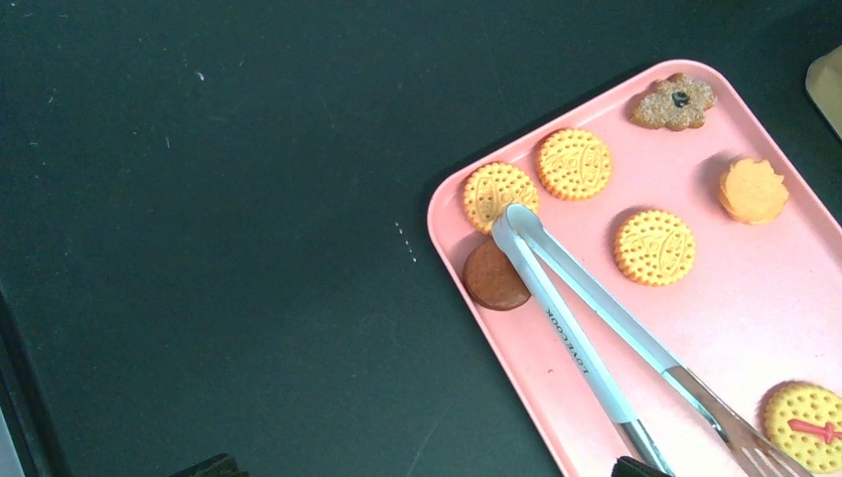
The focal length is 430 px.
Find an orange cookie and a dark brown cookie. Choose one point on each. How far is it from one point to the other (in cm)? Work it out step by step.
Orange cookie: pixel (653, 240), depth ≈ 26.4 cm
Dark brown cookie: pixel (498, 290), depth ≈ 25.5 cm
Gap in the image plane ≈ 10.1 cm
Depth gap = 26.4 - 25.5 = 0.9 cm
Distance = √(gap in the image plane² + depth gap²) = √(10.1² + 0.9²) = 10.1 cm
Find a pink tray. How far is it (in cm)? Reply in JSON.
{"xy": [747, 320], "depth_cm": 26.2}
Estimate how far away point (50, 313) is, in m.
0.29
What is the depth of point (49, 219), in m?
0.30
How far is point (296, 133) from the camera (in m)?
0.30
